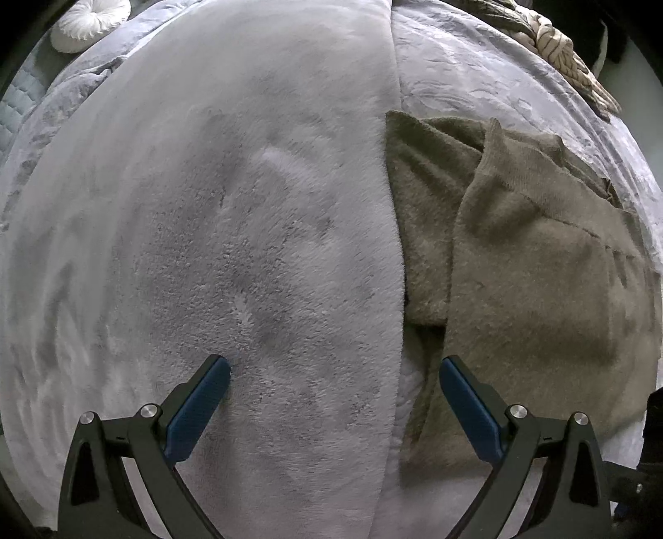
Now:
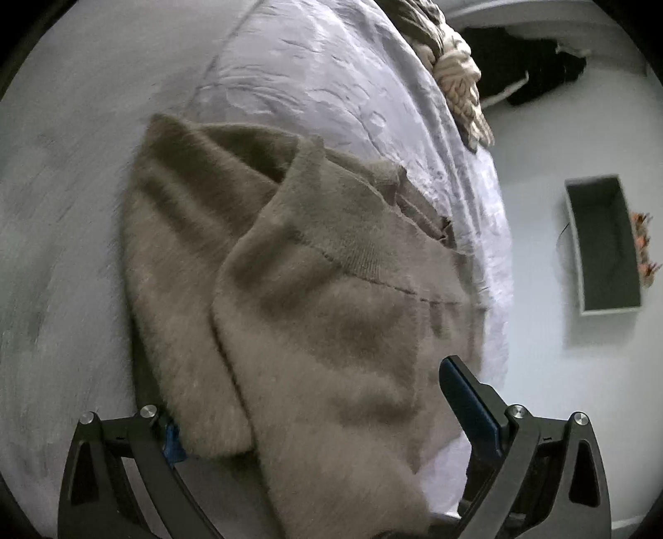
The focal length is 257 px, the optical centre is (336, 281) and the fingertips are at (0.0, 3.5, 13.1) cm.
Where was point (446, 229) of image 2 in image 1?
[609, 189]
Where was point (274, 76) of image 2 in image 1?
[441, 85]
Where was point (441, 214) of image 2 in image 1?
[601, 177]
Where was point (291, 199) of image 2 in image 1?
[492, 160]
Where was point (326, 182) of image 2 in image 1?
[511, 150]
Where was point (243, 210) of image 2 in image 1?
[466, 170]
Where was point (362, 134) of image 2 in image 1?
[519, 117]
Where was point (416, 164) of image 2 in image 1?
[566, 135]
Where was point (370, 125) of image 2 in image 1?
[521, 109]
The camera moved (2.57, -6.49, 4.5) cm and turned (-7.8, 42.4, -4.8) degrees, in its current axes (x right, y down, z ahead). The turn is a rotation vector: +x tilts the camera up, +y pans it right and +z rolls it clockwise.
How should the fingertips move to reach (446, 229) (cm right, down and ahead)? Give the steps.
In image 1: (609, 189)
Lens distortion: too large to triangulate
Depth ≈ 31.0 cm
Right of the camera ≈ 14.5 cm
Down from the camera ≈ -6.8 cm
From the fingertips = (right, down, depth) - fingertips = (14.5, -6.8, 31.0) - (0.0, 3.5, 13.1) = (14.5, -10.3, 17.9) cm
Is that point where the fingertips would close? no
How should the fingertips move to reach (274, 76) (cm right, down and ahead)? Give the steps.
In image 1: (441, 85)
Lens distortion: large, but it mostly cancels out here
Without the rotation = (441, 85) rotated by (7.8, -42.4, 4.8) degrees = (262, 35)
Parallax in y = 35 - 76 = -41 px
Pixels from centre = 35 - 281 = -246 px
Depth = (focal length * move down - pixels from centre * move ahead) / parallax = (257 * (-6.49) - (-246) * 4.5) / (-41) = (-1667.93 - (-1107)) / (-41) = -560.93 / (-41) = 13.7 cm
Right of the camera ≈ -4.5 cm
Down from the camera ≈ -14.9 cm
From the fingertips = (right, down, depth) - fingertips = (-4.5, -14.9, 13.7) - (0.0, 3.5, 13.1) = (-4.5, -18.4, 0.6) cm
Is that point where the fingertips would close? no
